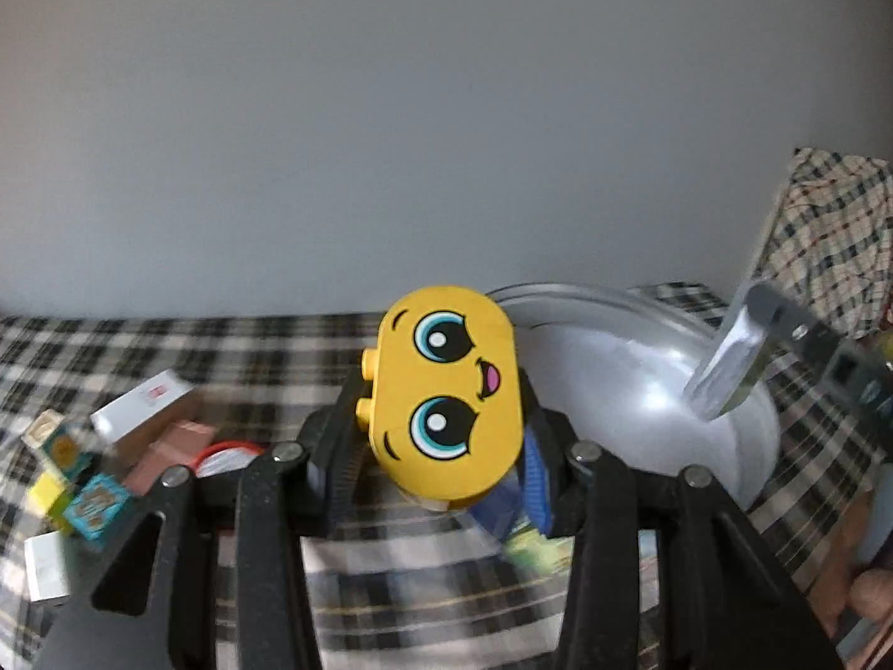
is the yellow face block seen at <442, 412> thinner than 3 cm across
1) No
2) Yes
1)
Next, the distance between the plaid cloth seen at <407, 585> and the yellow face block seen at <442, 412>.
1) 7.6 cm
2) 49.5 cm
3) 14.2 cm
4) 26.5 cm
3)
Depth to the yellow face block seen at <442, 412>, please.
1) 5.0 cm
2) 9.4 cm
2)
